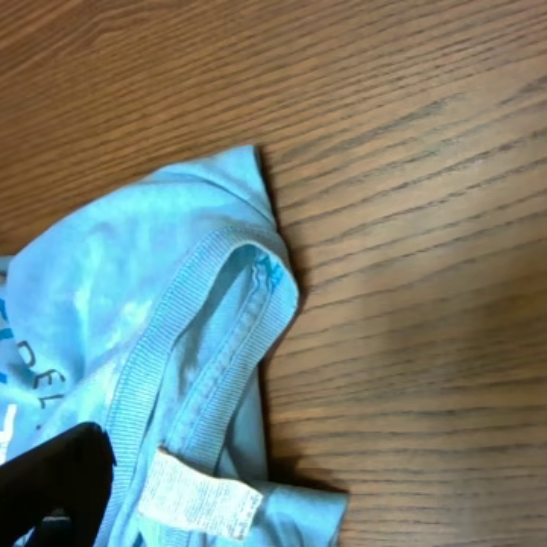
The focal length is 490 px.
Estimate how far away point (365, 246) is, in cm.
22.0
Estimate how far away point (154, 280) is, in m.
0.21
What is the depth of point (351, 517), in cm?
23.4
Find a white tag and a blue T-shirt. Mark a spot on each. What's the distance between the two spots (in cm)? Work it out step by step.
White tag: pixel (196, 502), depth ≈ 20.4 cm
Blue T-shirt: pixel (111, 328), depth ≈ 22.0 cm
Gap in the image plane ≈ 8.2 cm
Depth gap = 22.0 - 20.4 = 1.6 cm
Total distance = sqrt(gap in the image plane^2 + depth gap^2) = sqrt(8.2^2 + 1.6^2) = 8.4 cm
